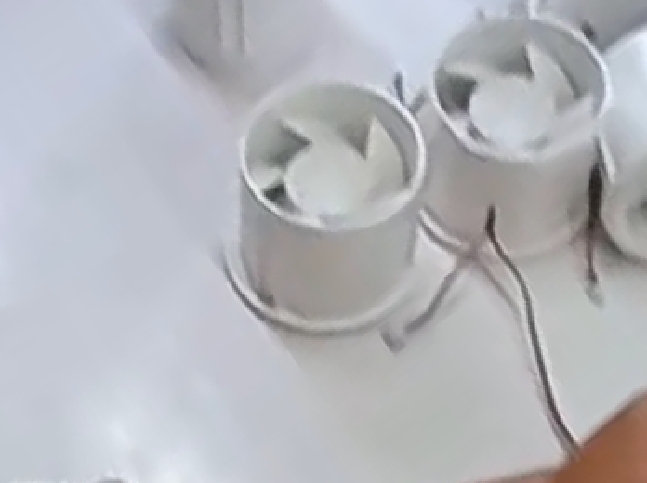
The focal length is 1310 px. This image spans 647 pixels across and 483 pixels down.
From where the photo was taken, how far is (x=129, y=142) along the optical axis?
420 millimetres

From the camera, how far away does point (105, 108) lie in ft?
1.397

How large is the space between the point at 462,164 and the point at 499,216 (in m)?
0.022

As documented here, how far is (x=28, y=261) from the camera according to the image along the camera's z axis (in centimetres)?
39.7

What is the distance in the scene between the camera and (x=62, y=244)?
1.315 feet

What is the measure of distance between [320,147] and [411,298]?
0.052 m

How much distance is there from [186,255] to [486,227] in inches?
3.65

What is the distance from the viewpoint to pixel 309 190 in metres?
0.369

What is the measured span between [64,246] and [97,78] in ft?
0.206

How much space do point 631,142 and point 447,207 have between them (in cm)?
5.5

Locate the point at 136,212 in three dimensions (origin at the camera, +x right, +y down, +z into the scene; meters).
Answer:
(-0.059, -0.009, 0.408)

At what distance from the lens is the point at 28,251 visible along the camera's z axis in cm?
39.9

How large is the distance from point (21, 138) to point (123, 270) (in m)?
0.056

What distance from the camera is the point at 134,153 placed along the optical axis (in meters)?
0.418

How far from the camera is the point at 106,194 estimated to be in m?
0.410

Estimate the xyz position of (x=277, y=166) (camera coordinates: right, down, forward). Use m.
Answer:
(-0.013, -0.021, 0.374)

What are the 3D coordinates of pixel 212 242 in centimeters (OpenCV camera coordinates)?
(-3.5, 0.0, 41.1)

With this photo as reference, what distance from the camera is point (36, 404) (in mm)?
391
